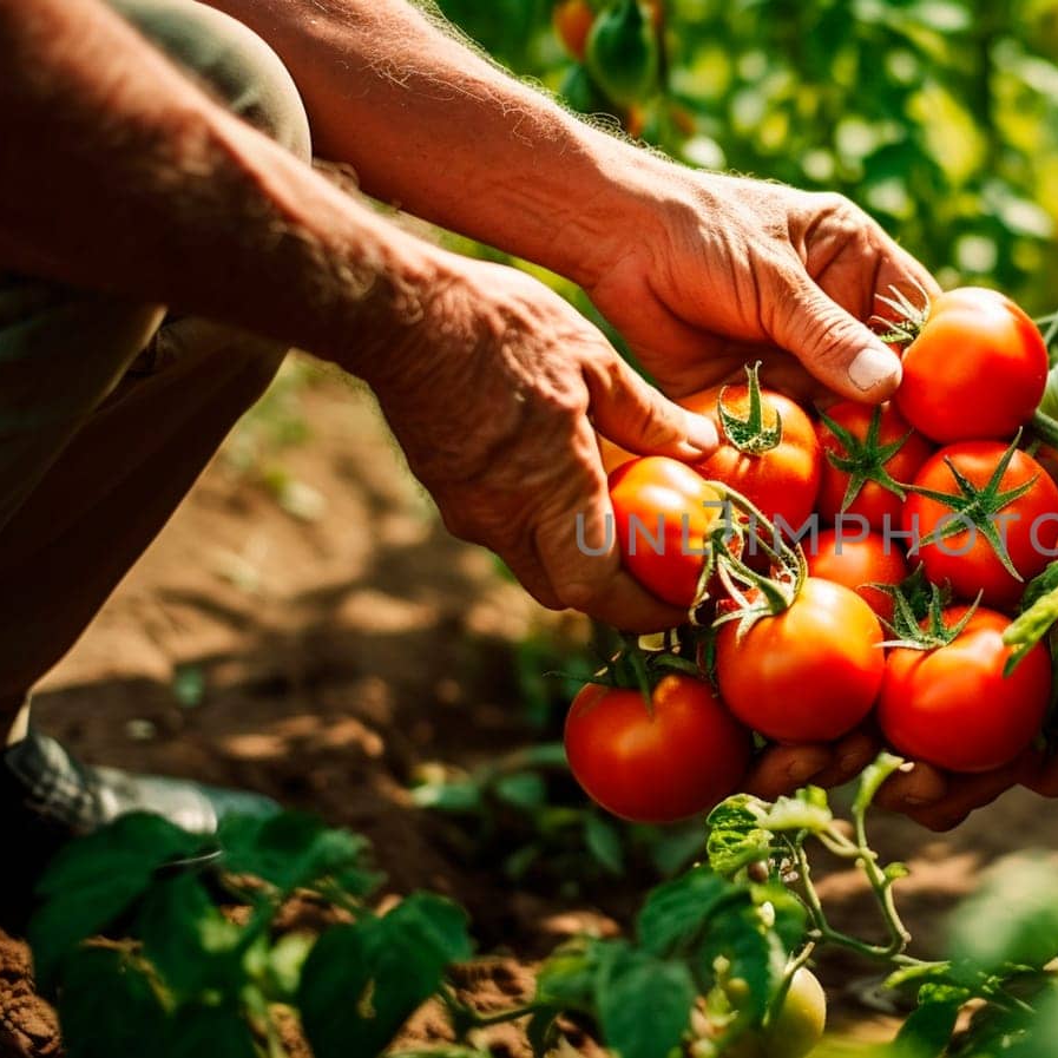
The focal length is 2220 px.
Operator: Tell me how far into the scene the ripening tomato at (655, 749) sits, measured from the camera.
[a] 123.2 centimeters
[b] 196.0 centimeters
[c] 77.4 centimeters
[d] 311.9 centimeters
Robot: [c]
Operator: Length of the straight line joining the cluster of tomatoes at (889, 578) and the tomato calyx at (978, 506)?
[a] 2.6 centimeters
[b] 4.8 centimeters
[c] 8.9 centimeters
[d] 16.3 centimeters
Robot: [b]
Operator: which is nearer, the point at (600, 589) or the green leaf at (98, 884)
[a] the point at (600, 589)
[b] the green leaf at (98, 884)
Robot: [b]
